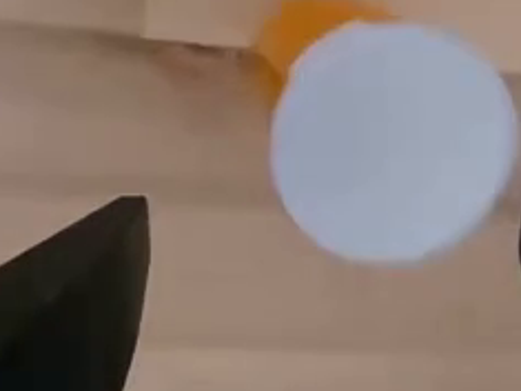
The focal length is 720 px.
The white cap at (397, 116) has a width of 4.4 cm.
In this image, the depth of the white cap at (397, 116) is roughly 12.6 cm.
